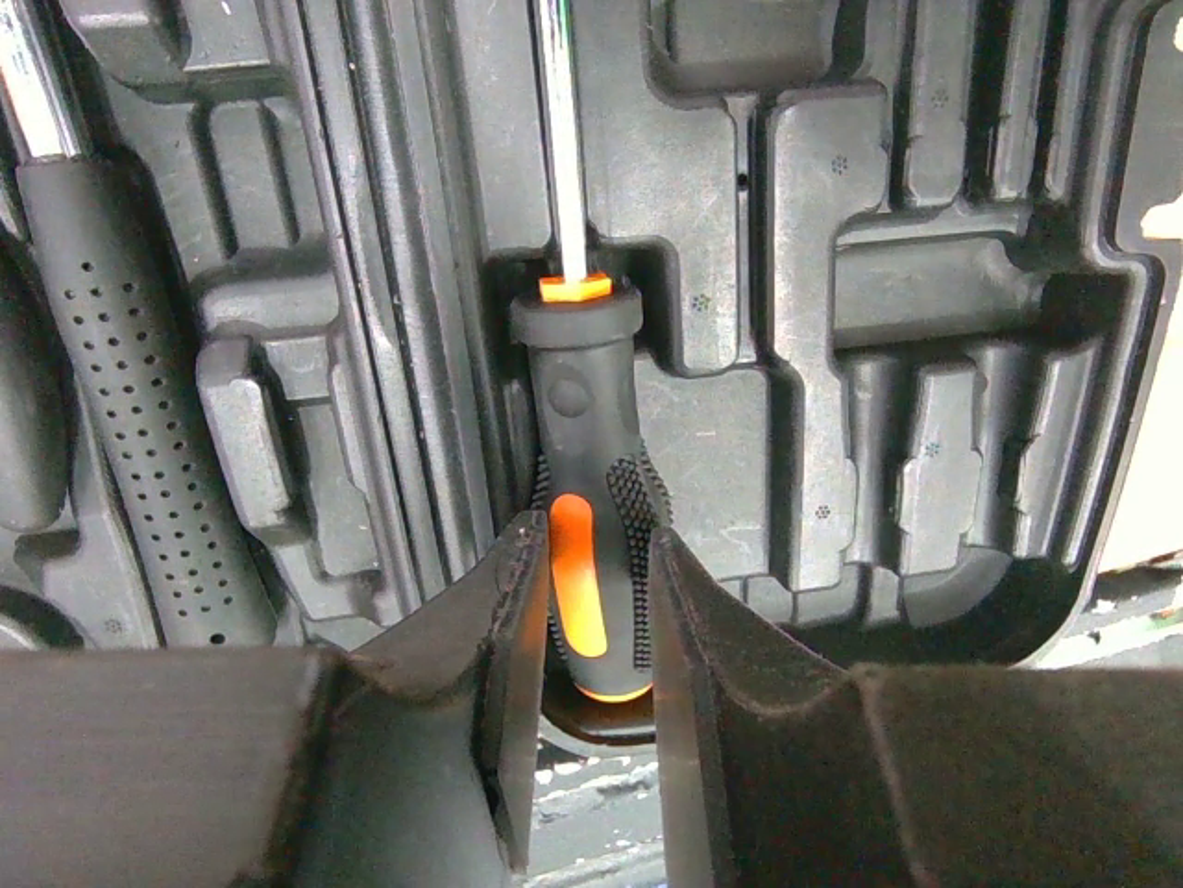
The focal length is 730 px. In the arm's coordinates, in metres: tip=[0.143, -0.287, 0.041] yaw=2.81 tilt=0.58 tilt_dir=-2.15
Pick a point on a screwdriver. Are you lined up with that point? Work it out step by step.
Screwdriver: pixel (104, 272)
Where the gripper would land: (599, 540)
Offset right in the picture ≈ -0.089 m
Offset up in the picture ≈ 0.053 m
Picture right, in the arm's axes = (cos(yaw), sin(yaw)) = (cos(2.81), sin(2.81)) = (-0.946, 0.326)
Picture up, in the arm's axes = (-sin(yaw), cos(yaw)) = (-0.326, -0.946)
Move = offset right · picture right + offset up · picture up = -0.089 · (-0.946, 0.326) + 0.053 · (-0.326, -0.946) = (0.067, -0.079) m
New position = tip + move = (0.143, -0.287) + (0.067, -0.079) = (0.210, -0.366) m
Length of the move = √(0.067² + (-0.079)²) = 0.104 m
Lined up (within 0.02 m)? 0.104 ≥ 0.02, so no
